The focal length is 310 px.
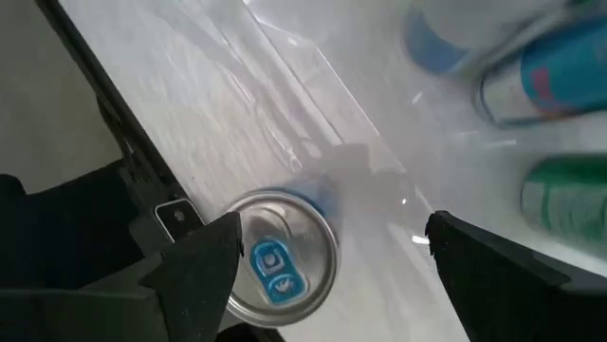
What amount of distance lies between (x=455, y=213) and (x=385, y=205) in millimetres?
53

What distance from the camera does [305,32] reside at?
0.798 ft

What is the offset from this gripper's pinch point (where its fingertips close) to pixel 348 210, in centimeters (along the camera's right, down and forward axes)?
(2.2, 1.3, 13.6)

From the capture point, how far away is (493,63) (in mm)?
208

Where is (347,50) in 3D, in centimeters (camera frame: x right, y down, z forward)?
(3.1, -9.4, 24.0)

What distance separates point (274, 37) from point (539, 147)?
218mm

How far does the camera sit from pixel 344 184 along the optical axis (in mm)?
244

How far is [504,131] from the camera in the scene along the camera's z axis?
22.8 cm

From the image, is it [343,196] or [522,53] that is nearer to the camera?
[522,53]

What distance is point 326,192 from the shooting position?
0.246m

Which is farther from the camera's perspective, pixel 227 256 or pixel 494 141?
pixel 494 141

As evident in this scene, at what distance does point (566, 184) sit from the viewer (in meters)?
0.175

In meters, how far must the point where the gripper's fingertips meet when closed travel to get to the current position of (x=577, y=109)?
0.136

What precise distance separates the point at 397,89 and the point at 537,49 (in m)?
0.095

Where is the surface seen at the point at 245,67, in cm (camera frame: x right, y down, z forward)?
(-5.1, -8.4, 25.1)

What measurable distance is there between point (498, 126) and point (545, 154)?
0.039 meters

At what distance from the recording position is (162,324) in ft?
0.195

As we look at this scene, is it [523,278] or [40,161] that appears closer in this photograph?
[523,278]

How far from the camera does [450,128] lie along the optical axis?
0.763 feet

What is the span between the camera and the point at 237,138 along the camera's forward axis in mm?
254

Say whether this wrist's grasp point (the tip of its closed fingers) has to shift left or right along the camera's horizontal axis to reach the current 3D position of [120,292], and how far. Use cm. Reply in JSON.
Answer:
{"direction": "left", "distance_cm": 4.5}

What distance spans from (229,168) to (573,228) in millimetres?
230

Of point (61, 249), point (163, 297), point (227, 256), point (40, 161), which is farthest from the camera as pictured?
point (40, 161)

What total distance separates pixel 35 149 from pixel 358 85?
143.6 centimetres

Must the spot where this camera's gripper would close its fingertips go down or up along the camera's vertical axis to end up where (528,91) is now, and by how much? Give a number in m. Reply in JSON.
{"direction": "up", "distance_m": 0.061}

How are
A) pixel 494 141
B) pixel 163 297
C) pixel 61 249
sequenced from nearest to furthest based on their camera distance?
1. pixel 163 297
2. pixel 494 141
3. pixel 61 249

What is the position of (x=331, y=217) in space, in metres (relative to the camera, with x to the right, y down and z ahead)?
(0.019, 0.037, 0.247)
